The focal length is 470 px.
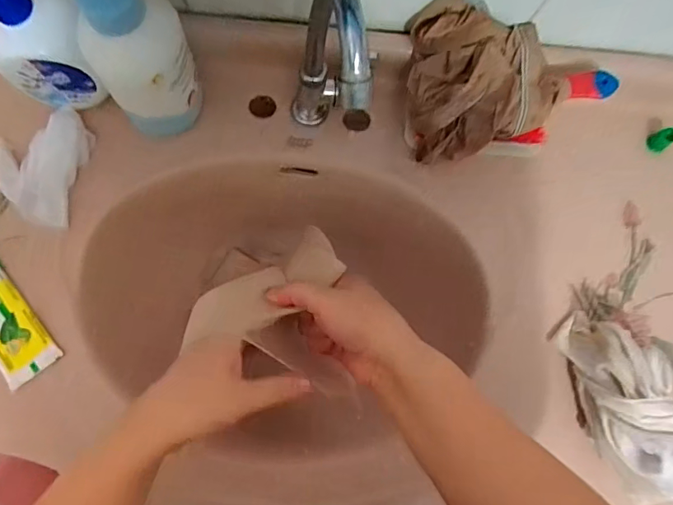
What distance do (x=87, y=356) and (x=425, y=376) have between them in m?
0.319

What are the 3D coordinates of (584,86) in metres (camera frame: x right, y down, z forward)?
(0.208, -0.139, 0.441)

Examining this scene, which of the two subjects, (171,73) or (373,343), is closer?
(373,343)

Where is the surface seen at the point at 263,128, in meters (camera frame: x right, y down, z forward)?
(-0.078, -0.127, 0.492)

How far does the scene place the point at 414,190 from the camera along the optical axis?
47.8cm

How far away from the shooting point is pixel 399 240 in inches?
19.60

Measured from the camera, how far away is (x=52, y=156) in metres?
0.434

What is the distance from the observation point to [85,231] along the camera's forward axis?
444mm

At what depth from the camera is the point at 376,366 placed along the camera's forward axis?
332 mm

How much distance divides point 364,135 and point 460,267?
0.162m

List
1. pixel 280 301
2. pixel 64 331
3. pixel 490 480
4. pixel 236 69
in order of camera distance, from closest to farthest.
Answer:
1. pixel 490 480
2. pixel 280 301
3. pixel 64 331
4. pixel 236 69

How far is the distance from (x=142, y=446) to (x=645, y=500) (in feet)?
1.295

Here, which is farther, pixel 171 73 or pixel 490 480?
pixel 171 73

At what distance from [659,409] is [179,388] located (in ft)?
1.221

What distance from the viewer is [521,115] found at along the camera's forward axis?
0.433 meters

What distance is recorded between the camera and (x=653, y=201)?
492 mm

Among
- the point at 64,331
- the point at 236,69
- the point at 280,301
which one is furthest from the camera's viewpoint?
the point at 236,69

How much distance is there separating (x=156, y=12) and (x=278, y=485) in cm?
41.3

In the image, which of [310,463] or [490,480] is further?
[310,463]

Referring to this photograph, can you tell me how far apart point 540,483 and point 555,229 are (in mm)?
270

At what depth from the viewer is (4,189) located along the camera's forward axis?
421mm

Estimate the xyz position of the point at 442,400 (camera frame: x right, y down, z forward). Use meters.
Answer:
(0.068, 0.098, 0.311)

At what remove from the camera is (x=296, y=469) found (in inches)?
16.50
